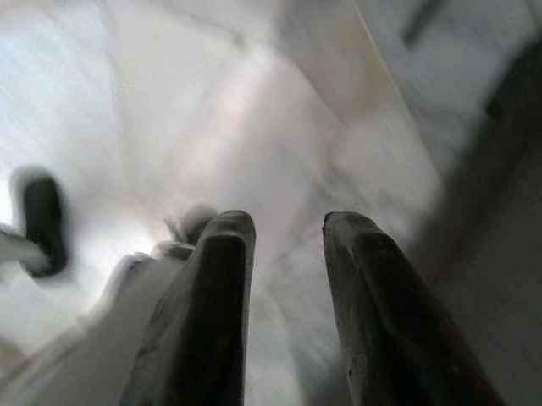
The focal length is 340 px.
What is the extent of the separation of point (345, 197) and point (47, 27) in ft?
1.991

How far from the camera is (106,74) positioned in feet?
1.936

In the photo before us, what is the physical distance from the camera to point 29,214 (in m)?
0.605

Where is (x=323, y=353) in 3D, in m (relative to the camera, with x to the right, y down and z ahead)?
(0.111, 0.315, 0.693)

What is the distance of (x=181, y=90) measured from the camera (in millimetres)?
606

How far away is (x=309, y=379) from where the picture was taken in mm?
698

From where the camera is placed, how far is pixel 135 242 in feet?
2.072

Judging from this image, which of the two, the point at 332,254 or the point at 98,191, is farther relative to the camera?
the point at 98,191

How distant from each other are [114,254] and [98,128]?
0.758 feet

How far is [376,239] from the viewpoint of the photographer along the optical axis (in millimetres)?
74

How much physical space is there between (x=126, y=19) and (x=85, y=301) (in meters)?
0.515

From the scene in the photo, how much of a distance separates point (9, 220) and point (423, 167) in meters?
0.783

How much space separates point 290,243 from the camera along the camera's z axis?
0.663m

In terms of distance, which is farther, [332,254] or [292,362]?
[292,362]

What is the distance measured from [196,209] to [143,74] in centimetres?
25.6

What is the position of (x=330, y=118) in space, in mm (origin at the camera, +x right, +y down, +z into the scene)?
(116, -155, 642)

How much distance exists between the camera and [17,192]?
601 millimetres

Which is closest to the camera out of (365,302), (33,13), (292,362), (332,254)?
(365,302)

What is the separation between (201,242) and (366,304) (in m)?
0.038

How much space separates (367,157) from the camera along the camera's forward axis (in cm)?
65.9

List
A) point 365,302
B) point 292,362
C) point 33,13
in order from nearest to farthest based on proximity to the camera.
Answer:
point 365,302
point 33,13
point 292,362

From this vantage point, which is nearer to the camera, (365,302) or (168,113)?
(365,302)

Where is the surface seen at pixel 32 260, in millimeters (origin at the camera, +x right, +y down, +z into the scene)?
(-429, 109, 613)
